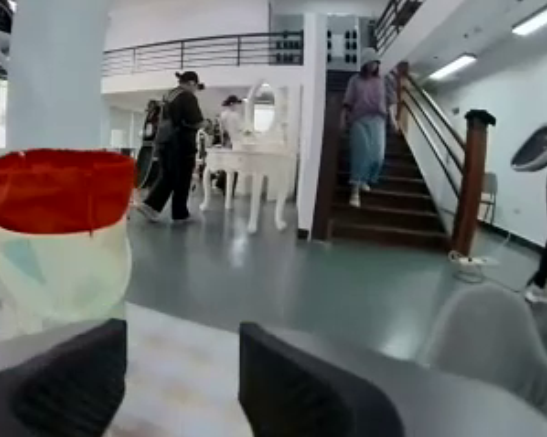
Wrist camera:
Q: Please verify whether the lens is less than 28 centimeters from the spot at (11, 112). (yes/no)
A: no
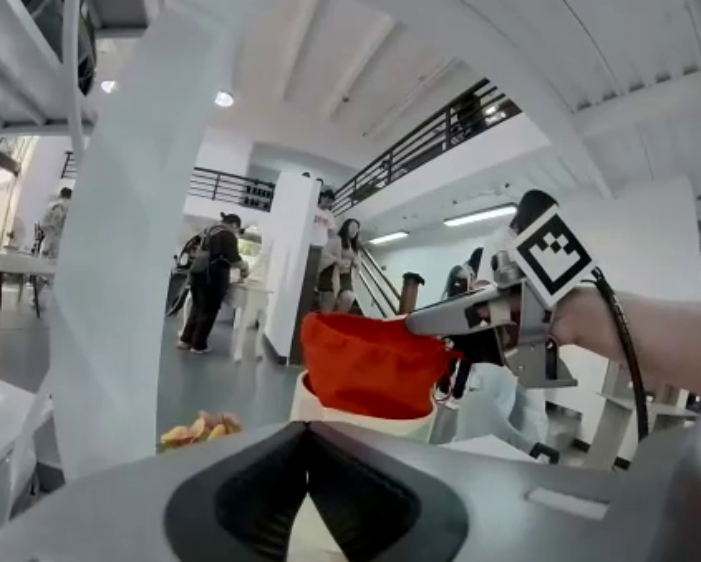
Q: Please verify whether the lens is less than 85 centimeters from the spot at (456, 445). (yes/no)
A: yes
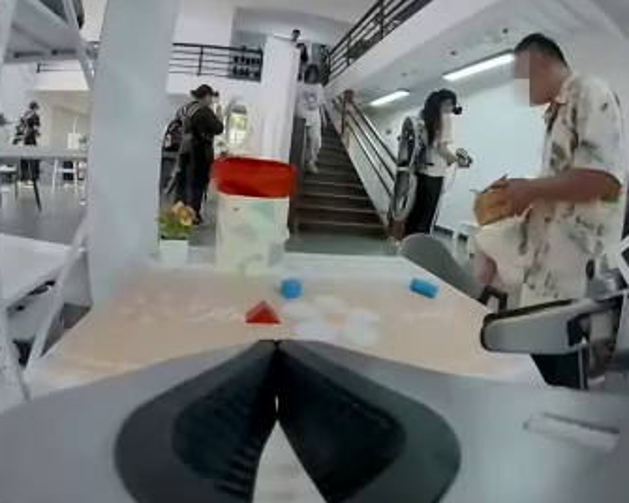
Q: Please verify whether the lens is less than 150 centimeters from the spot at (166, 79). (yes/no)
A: yes
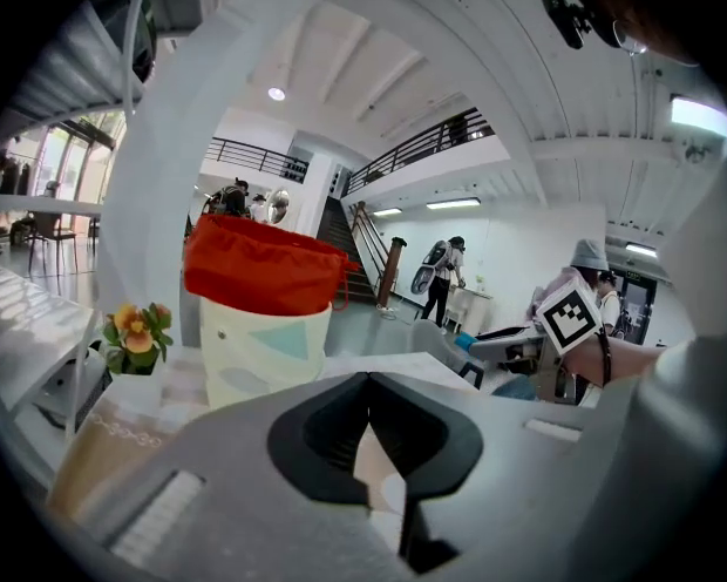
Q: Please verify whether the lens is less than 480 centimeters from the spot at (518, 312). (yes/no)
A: yes
